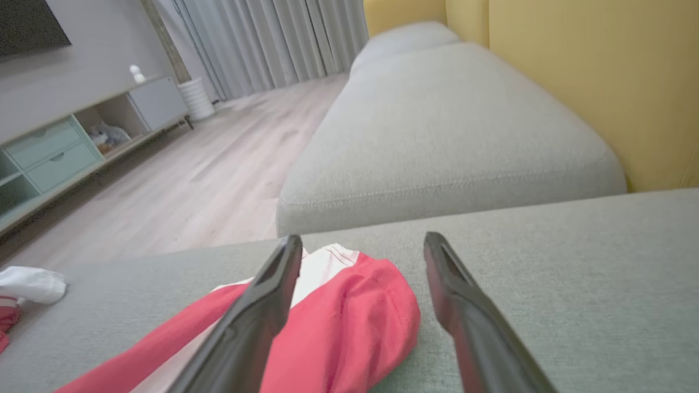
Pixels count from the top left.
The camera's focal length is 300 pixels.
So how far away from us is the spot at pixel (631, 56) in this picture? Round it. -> ~16 inches
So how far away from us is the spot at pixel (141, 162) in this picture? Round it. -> ~92 inches
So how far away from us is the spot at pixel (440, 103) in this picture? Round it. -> ~25 inches
